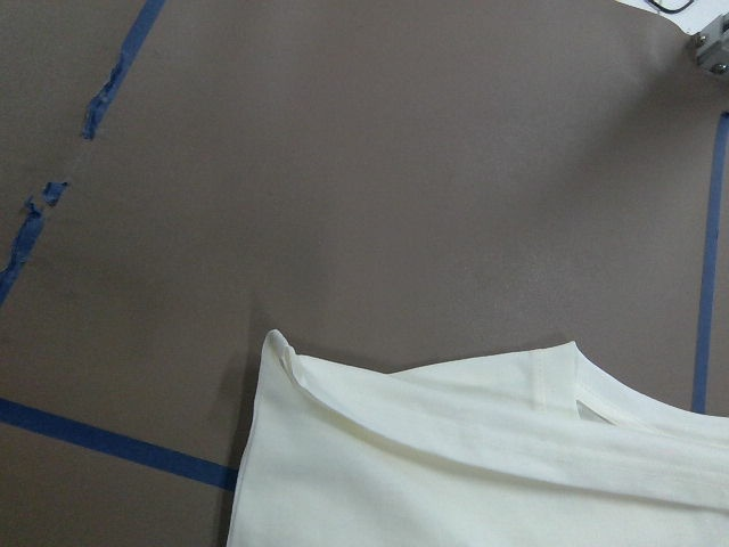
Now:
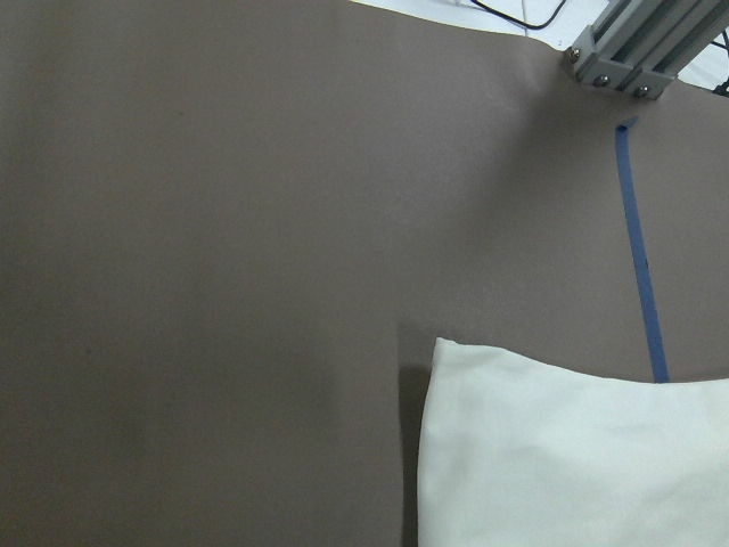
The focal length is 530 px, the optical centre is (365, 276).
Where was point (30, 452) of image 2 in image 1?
[225, 250]
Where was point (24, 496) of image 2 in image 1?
[218, 278]
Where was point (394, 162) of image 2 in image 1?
[522, 101]
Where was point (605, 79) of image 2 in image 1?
[723, 67]
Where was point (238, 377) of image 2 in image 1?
[373, 237]
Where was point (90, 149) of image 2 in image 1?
[291, 42]
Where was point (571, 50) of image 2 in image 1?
[698, 36]
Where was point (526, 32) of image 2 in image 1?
[660, 13]
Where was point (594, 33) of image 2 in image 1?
[724, 23]
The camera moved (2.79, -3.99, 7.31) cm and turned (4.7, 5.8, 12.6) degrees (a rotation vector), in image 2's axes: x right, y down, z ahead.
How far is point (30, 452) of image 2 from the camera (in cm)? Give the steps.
In image 1: (225, 250)
Lens distortion: small
With the camera's turn undone = (225, 250) rotated by (-4.7, -5.8, -12.6) degrees = (168, 331)
Parallax in x = 168 − 30 = 138 px
Pixels from centre = 168 − 365 = -197 px
Depth = (focal length × move right − pixels from centre × move ahead) / parallax = (530 × 2.79 − (-197) × 7.31) / 138 = (1478.7 − (-1440.07)) / 138 = 2918.77 / 138 = 21.2 cm
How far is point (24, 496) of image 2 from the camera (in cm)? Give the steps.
In image 1: (218, 278)
Lens distortion: small
With the camera's turn undone = (218, 278) rotated by (-4.7, -5.8, -12.6) degrees = (167, 362)
Parallax in x = 167 − 24 = 143 px
Pixels from centre = 167 − 365 = -198 px
Depth = (focal length × move right − pixels from centre × move ahead) / parallax = (530 × 2.79 − (-198) × 7.31) / 143 = (1478.7 − (-1447.38)) / 143 = 2926.08 / 143 = 20.5 cm
